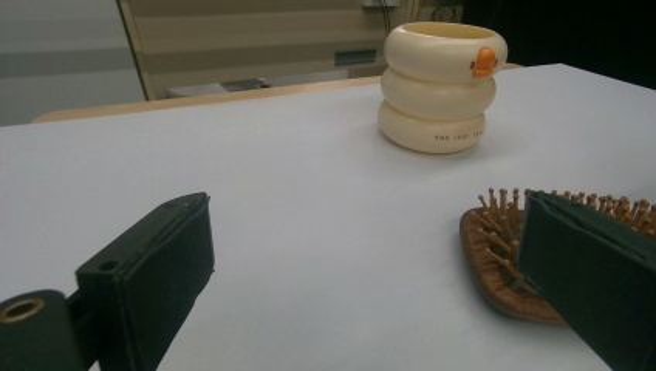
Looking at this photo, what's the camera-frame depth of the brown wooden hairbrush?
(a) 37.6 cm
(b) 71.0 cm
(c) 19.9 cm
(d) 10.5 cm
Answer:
c
